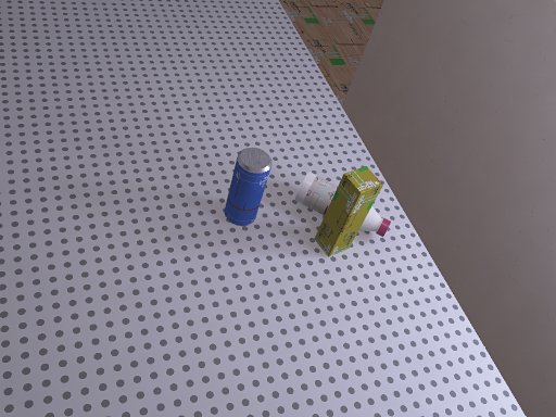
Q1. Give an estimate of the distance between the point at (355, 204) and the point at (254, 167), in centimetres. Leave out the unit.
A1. 15.7

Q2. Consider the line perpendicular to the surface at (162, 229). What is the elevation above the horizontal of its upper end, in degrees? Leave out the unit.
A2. 90

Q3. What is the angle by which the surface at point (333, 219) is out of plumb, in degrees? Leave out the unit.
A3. 0

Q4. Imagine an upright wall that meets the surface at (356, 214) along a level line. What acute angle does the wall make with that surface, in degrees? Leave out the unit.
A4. 0

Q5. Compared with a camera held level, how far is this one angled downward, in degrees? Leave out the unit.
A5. 47

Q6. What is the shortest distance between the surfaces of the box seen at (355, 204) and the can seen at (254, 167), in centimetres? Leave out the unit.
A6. 10.3

